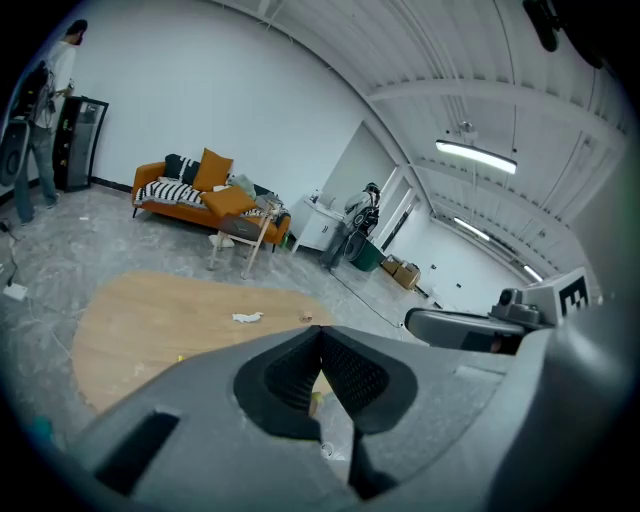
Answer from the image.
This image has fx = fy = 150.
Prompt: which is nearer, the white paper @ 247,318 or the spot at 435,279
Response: white paper @ 247,318

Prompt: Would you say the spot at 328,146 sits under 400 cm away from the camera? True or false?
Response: true

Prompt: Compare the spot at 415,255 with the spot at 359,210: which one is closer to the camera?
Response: spot at 359,210

